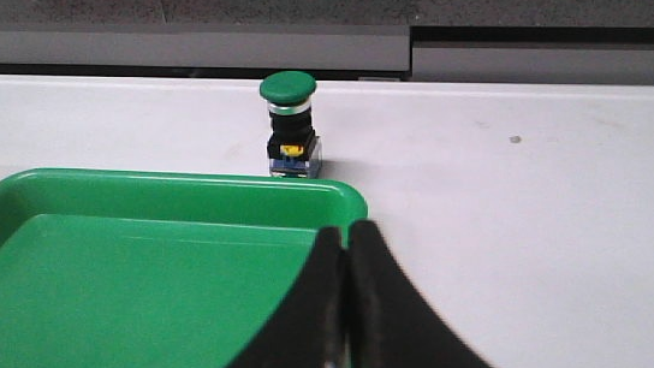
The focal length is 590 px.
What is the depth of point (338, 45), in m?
0.551
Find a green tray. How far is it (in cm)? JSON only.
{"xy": [113, 286], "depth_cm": 34.5}
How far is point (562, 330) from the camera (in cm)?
30.4
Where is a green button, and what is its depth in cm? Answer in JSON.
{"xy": [285, 88], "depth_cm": 38.7}
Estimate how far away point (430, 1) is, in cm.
49.8
